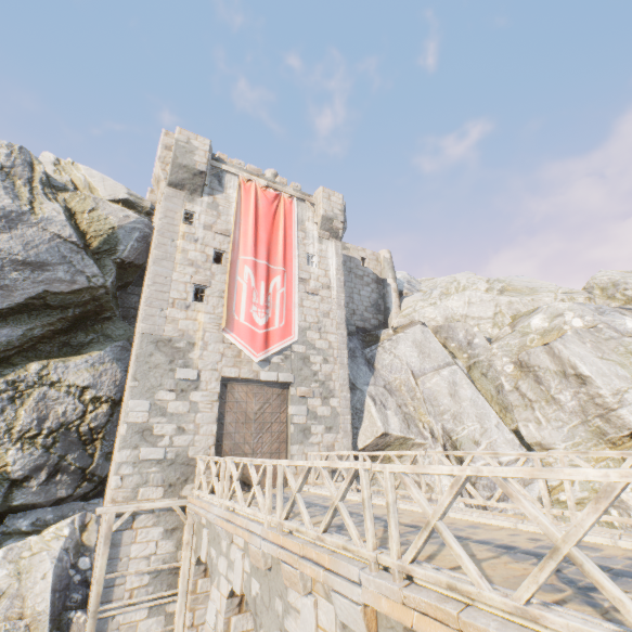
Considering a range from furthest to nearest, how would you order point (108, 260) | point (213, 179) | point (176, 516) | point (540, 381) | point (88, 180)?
1. point (540, 381)
2. point (88, 180)
3. point (213, 179)
4. point (108, 260)
5. point (176, 516)

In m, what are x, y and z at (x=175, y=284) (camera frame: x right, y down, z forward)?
(-5.46, -1.25, 13.57)

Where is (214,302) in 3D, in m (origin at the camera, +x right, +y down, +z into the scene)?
(-4.12, -0.56, 14.17)

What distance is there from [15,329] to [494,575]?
13983 mm

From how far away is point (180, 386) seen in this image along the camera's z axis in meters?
12.6

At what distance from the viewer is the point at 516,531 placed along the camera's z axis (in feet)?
19.8

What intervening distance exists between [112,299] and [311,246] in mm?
9291

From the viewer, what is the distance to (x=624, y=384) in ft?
51.7

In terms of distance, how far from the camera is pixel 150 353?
1238 cm

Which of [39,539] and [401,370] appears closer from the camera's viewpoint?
[39,539]

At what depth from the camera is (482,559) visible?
4694 millimetres

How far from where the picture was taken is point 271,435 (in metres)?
14.0

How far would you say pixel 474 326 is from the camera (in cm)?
2222

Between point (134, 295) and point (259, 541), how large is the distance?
40.7 feet

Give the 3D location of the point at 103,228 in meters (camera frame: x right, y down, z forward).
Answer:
(-9.03, -3.77, 14.86)

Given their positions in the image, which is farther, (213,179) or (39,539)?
(213,179)

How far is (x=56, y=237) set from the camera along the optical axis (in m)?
12.8

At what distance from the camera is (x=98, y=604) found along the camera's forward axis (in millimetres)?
9725

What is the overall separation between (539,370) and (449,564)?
56.0 ft

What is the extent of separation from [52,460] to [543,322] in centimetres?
2362

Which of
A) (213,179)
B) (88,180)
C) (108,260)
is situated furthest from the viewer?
(88,180)

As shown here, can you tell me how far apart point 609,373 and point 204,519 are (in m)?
18.5

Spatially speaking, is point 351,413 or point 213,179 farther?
point 351,413
